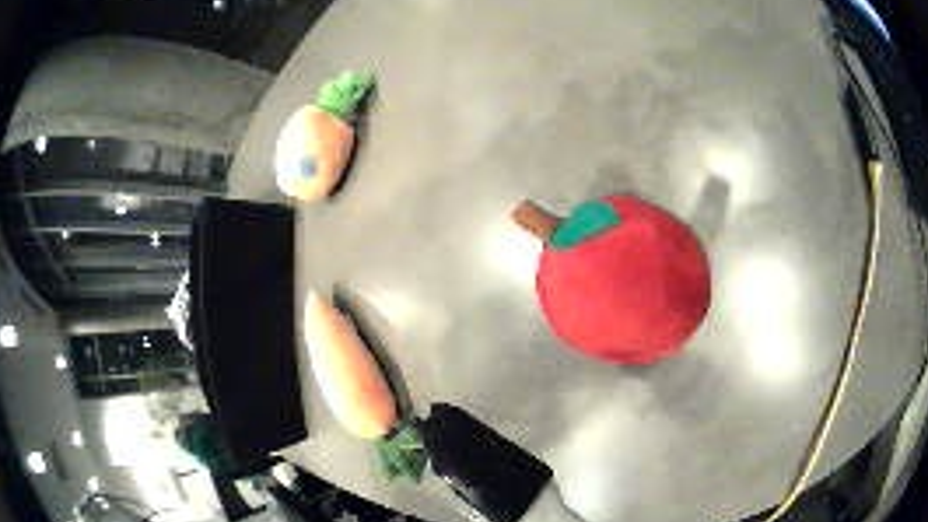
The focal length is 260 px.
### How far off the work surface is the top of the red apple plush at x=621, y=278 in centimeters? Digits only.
6.9

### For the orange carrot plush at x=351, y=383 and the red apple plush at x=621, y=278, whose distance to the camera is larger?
orange carrot plush

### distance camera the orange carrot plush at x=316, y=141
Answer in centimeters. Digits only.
22.7

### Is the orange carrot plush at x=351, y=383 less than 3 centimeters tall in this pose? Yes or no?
no

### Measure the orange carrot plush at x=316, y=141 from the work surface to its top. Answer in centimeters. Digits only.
7.6

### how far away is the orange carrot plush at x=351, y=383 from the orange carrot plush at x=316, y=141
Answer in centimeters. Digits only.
23.7

